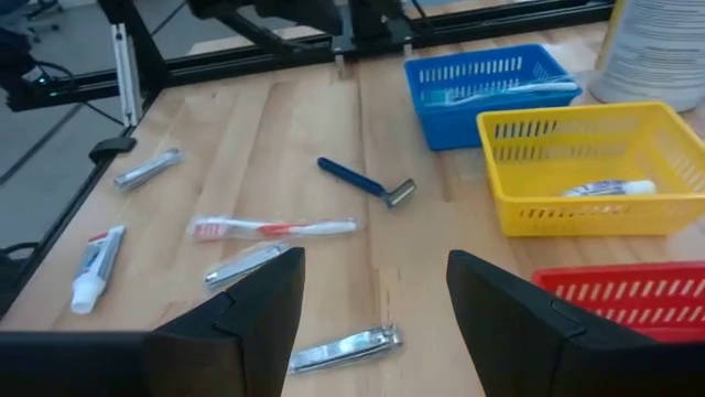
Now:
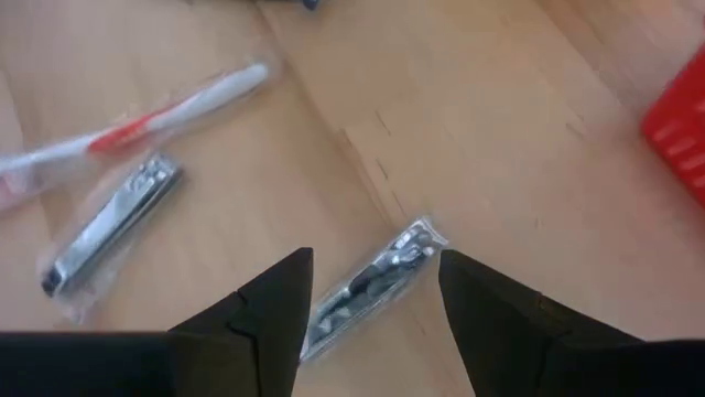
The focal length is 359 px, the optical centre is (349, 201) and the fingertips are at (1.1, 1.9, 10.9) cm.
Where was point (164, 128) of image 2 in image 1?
[296, 233]
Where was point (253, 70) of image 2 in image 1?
[349, 224]
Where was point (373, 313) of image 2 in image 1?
[345, 363]
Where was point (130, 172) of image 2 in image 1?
[271, 245]
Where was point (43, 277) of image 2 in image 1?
[207, 276]
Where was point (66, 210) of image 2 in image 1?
[233, 251]
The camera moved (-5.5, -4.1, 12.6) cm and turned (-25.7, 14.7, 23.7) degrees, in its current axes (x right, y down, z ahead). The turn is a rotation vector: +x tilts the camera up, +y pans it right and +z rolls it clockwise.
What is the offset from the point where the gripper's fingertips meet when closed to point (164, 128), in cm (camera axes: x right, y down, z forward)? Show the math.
In image 1: (296, 233)
Lens distortion: small
Corrected for the turn = (296, 233) rotated by (25.7, -14.7, -23.7) degrees = (176, 109)
Parallax in y = 109 − 128 = -19 px
Pixels from centre = 109 − 201 = -92 px
Depth = (focal length × move down − pixels from centre × move ahead) / parallax = (359 × (-4.1) − (-92) × 12.6) / (-19) = (-1471.9 − (-1159.2)) / (-19) = -312.7 / (-19) = 16.5 cm
Right of the camera = (x − centre x) × depth / focal length = (164 − 349) × 16.5 / 359 = -8.5 cm
Down from the camera = (y − centre y) × depth / focal length = (128 − 201) × 16.5 / 359 = -3.4 cm
From the fingertips = (right, down, depth) − fingertips = (-8.5, -3.4, 16.5) − (1.1, 1.9, 10.9) = (-9.6, -5.3, 5.6) cm
Would closing now pinch that exact spot? no
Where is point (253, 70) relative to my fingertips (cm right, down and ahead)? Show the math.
In image 1: (349, 224)
Lens distortion: small
Corrected for the turn = (349, 224) rotated by (25.7, -14.7, -23.7) degrees = (227, 76)
Parallax in x = 227 − 253 = -26 px
Pixels from centre = 227 − 349 = -122 px
Depth = (focal length × move right − pixels from centre × move ahead) / parallax = (359 × (-5.5) − (-122) × 12.6) / (-26) = (-1974.5 − (-1537.2)) / (-26) = -437.3 / (-26) = 16.8 cm
Right of the camera = (x − centre x) × depth / focal length = (253 − 349) × 16.8 / 359 = -4.5 cm
Down from the camera = (y − centre y) × depth / focal length = (70 − 201) × 16.8 / 359 = -6.1 cm
From the fingertips = (right, down, depth) − fingertips = (-4.5, -6.1, 16.8) − (1.1, 1.9, 10.9) = (-5.6, -8.0, 5.9) cm
Would closing now pinch that exact spot? no
